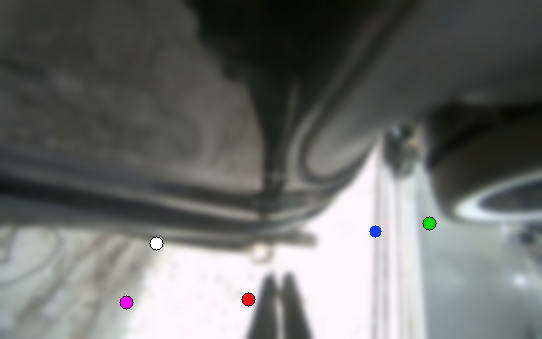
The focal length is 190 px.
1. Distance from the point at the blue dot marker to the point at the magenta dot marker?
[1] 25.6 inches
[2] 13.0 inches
[2]
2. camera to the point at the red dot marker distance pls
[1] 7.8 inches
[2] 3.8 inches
[1]
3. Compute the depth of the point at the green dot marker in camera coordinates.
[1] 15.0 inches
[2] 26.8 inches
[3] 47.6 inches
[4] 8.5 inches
[1]
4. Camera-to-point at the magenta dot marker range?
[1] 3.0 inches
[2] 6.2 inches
[2]
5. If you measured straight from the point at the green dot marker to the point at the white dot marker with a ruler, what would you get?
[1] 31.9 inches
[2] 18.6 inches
[2]
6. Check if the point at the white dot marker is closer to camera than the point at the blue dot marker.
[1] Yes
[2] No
[1]
